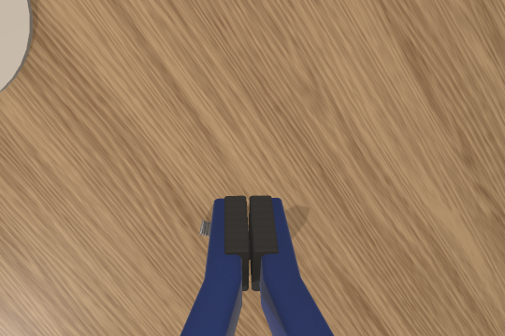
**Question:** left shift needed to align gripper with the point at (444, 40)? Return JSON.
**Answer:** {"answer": false}

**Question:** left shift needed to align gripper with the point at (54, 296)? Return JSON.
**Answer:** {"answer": true}

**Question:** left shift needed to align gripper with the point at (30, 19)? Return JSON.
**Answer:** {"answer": true}

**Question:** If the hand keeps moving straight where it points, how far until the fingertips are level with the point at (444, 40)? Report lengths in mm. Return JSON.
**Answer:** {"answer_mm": 125}

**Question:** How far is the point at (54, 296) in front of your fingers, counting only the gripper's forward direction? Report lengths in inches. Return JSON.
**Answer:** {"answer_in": 2}

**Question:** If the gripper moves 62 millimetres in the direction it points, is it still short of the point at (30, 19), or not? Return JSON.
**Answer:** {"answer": true}

